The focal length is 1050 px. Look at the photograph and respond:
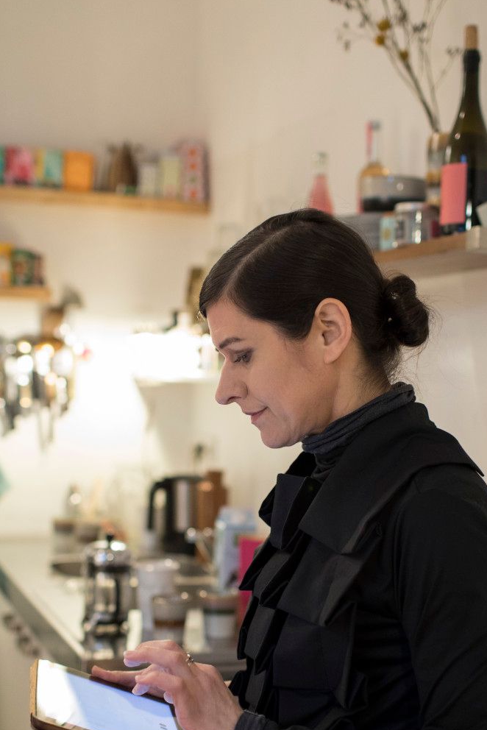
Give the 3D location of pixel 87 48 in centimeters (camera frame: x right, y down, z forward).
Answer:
(-54, -109, 373)

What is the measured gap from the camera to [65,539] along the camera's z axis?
3.36m

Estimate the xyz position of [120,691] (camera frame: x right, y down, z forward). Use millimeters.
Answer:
(-157, 414, 1309)

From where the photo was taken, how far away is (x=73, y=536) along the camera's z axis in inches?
133

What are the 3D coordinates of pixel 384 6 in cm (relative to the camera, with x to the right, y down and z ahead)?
(33, -82, 248)

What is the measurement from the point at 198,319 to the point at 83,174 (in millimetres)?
844

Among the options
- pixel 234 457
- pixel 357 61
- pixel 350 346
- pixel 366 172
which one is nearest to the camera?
pixel 350 346

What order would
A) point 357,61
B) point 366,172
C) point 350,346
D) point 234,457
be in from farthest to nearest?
1. point 234,457
2. point 357,61
3. point 366,172
4. point 350,346

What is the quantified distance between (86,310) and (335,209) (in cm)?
121

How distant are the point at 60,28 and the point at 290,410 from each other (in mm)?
2874

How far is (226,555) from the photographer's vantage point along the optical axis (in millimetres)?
2681

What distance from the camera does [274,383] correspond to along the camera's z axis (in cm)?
116

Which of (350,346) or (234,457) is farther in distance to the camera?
(234,457)

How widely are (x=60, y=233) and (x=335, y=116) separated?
4.06 ft

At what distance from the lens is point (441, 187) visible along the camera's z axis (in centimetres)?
187

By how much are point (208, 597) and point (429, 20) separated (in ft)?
4.40

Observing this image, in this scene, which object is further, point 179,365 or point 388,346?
point 179,365

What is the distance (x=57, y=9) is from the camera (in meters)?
3.68

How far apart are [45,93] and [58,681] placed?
2.75m

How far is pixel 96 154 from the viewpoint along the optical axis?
147 inches

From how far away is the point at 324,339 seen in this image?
1147 mm

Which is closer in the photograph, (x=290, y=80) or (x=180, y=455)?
(x=290, y=80)

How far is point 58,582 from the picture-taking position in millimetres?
2896
